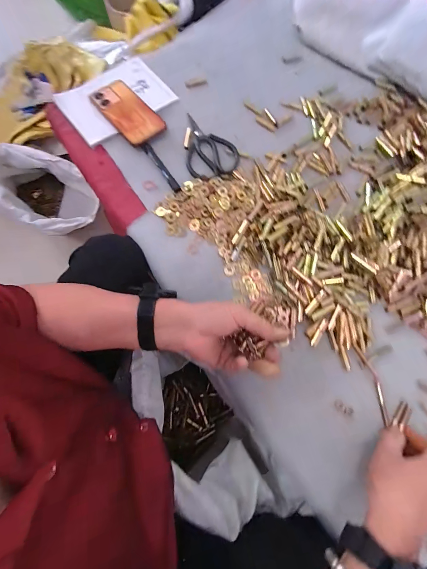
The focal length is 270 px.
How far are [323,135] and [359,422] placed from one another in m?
0.48

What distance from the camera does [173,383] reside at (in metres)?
0.60

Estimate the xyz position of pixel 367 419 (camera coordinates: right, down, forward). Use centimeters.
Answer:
(20.5, 17.9, 38.7)

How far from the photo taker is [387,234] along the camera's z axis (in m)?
0.45

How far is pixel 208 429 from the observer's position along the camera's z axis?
23.33 inches

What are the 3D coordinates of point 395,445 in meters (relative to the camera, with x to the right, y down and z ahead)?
(0.218, 0.192, 0.351)

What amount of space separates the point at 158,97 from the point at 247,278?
0.38 metres

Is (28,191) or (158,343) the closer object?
(158,343)

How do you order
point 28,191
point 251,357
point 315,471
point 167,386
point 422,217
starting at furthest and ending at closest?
point 28,191 → point 167,386 → point 422,217 → point 315,471 → point 251,357

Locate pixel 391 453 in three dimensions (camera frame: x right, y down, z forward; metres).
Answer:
(0.208, 0.196, 0.342)

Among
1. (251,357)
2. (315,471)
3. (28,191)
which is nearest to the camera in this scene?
(251,357)

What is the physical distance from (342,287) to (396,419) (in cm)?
18.9

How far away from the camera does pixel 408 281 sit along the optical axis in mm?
436

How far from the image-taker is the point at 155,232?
42.9 cm

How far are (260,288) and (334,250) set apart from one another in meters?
0.13

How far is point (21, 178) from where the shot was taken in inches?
31.56

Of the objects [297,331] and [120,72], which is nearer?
[297,331]

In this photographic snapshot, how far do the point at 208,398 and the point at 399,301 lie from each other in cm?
41.3

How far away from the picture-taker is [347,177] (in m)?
0.48

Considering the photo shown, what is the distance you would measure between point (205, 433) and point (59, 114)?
0.69m

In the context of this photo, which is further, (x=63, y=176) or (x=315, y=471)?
(x=63, y=176)

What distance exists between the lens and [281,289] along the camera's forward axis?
0.43 m

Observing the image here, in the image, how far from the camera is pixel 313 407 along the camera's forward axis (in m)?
0.41
